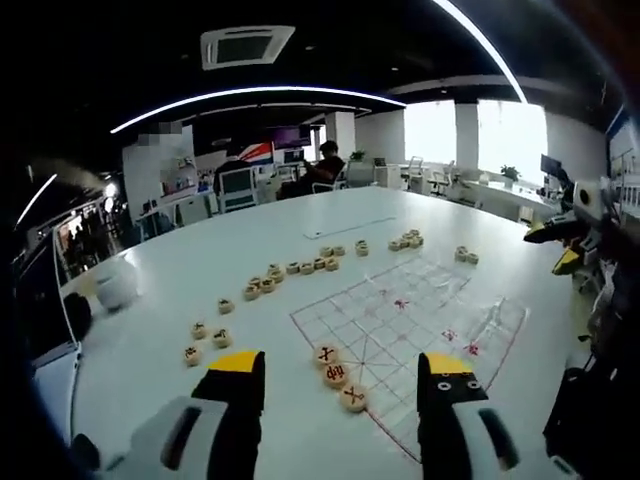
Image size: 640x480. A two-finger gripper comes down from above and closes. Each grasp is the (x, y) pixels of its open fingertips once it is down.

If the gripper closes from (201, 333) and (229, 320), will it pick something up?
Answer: No

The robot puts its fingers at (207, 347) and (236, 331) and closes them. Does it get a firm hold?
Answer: Yes

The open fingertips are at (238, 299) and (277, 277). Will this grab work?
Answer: No

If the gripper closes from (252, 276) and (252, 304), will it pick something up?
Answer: Yes

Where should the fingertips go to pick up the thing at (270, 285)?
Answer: [[240, 294], [286, 275]]

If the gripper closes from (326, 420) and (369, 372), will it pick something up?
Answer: Yes

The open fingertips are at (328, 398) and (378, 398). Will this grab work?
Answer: Yes

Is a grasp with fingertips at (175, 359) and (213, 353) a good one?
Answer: Yes

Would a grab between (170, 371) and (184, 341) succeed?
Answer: No

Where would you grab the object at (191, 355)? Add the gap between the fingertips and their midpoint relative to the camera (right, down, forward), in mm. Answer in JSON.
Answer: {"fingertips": [[180, 366], [206, 346]], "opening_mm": 48, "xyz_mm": [-181, 124, 203]}

